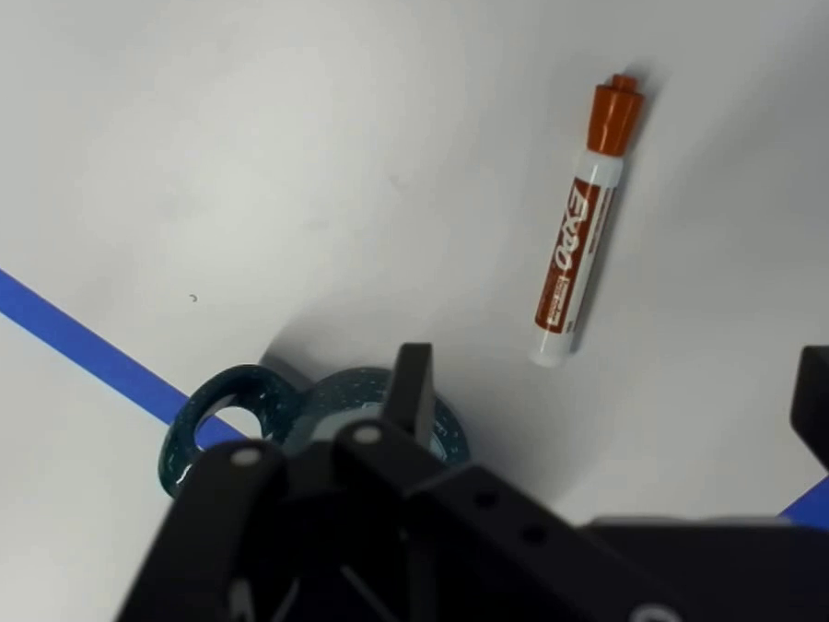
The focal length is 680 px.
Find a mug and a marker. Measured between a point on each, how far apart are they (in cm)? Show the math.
Mug: at (301, 417), depth ≈ 28.8 cm
Marker: at (616, 107), depth ≈ 25.0 cm
Offset across the image ≈ 17.6 cm
Depth offset = 28.8 − 25.0 = 3.8 cm
Distance = √(offset across the image² + depth offset²) = √(17.6² + 3.8²) = 18.0 cm
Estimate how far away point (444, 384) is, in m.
0.32
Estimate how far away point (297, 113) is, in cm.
28.2
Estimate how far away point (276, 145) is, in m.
0.29
